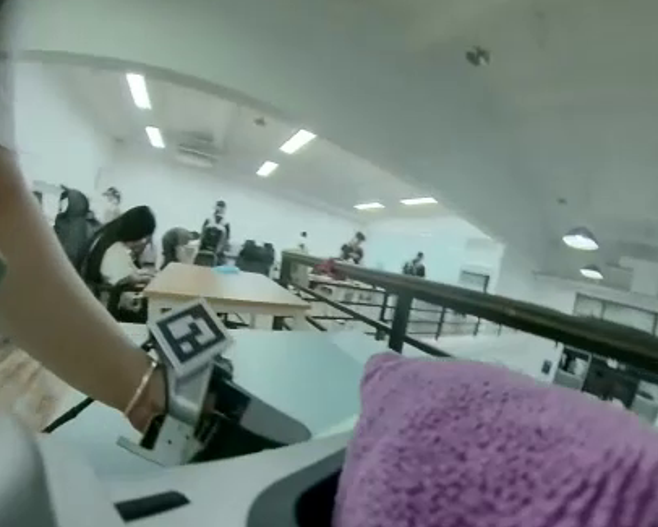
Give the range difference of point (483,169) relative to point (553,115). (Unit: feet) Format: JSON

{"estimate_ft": 3.5}

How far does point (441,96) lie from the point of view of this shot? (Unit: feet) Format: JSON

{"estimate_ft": 7.9}

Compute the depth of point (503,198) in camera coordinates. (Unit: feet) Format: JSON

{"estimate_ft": 11.1}

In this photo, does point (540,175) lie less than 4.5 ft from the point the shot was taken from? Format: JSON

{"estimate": false}

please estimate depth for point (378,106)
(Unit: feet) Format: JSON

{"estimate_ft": 7.6}

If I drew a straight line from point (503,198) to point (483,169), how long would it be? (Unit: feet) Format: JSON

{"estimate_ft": 2.6}

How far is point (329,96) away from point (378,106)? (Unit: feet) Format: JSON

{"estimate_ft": 1.7}

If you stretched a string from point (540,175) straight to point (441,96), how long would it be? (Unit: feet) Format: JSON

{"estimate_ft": 6.9}

